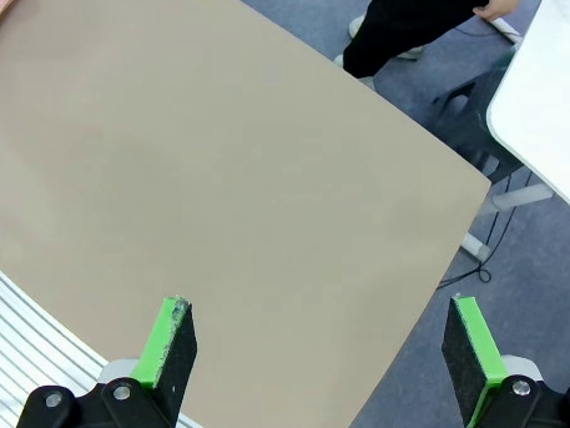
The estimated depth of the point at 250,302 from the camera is 663mm.
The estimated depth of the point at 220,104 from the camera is 692mm.
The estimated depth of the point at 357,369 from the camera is 671mm.
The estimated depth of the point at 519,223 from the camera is 1717mm.
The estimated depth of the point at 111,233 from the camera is 648mm.
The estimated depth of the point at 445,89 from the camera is 1731mm.
